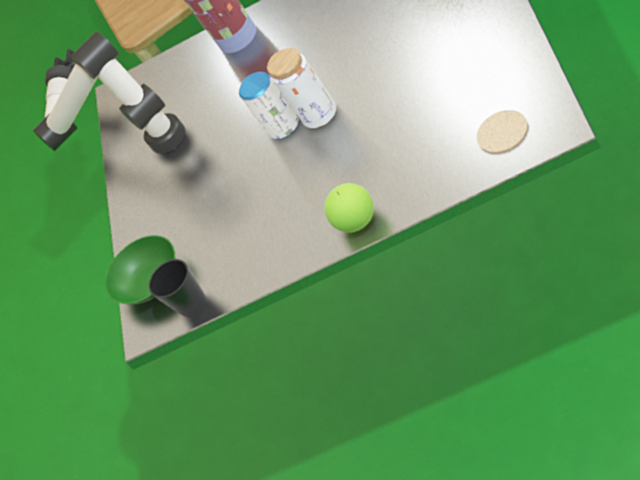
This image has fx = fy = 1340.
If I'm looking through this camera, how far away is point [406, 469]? Depth: 9.1 feet.
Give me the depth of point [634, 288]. 9.1 feet from the camera.
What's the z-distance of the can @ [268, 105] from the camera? About 8.0 feet from the camera.
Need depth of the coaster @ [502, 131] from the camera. Approximately 7.4 feet.
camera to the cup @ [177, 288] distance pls About 7.7 feet.
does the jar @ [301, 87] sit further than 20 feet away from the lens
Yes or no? no
